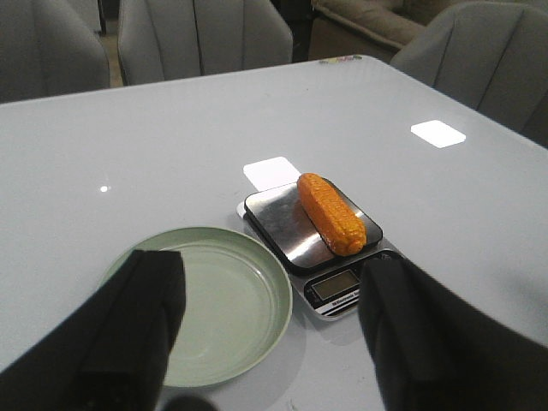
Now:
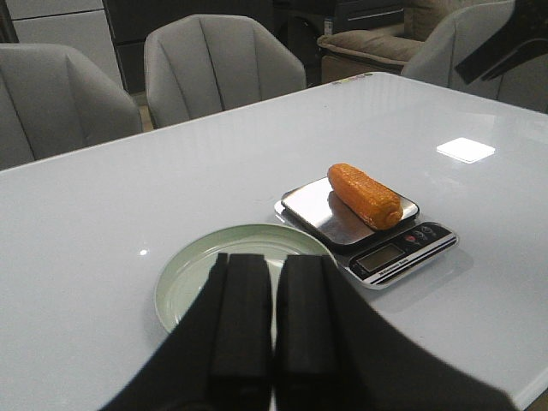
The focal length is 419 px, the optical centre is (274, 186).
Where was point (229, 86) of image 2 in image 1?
[210, 44]
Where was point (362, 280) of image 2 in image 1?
[314, 309]
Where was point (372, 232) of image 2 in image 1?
[333, 256]
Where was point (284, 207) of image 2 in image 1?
[246, 211]
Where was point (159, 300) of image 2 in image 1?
hidden
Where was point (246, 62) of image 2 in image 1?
[232, 20]
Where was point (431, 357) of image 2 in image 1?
on the gripper
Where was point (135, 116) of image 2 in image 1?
[103, 65]
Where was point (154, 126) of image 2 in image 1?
[123, 77]
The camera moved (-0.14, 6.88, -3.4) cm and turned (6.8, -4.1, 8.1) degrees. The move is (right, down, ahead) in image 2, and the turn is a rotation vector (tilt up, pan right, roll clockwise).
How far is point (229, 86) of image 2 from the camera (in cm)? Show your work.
Same point in image 1: (210, 44)
Lens distortion: small
Without the rotation = (210, 44) rotated by (-6.8, 4.1, -8.1) degrees = (227, 106)
Disparity in y = 106 - 86 = 20 px
Pixels from centre = 106 - 186 = -80 px
Depth = (focal length * move down - pixels from centre * move ahead) / disparity = (419 * 6.88 - (-80) * (-3.4)) / 20 = (2882.72 - 272) / 20 = 2610.72 / 20 = 130.5 cm
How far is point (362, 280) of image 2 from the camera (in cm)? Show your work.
Same point in image 1: (314, 309)
Lens distortion: small
Without the rotation = (314, 309) rotated by (-6.8, 4.1, -8.1) degrees = (368, 357)
Disparity in y = 357 - 280 = 77 px
Pixels from centre = 357 - 186 = 171 px
Depth = (focal length * move down - pixels from centre * move ahead) / disparity = (419 * 6.88 - 171 * (-3.4)) / 77 = (2882.72 - (-581.4)) / 77 = 3464.12 / 77 = 45.0 cm
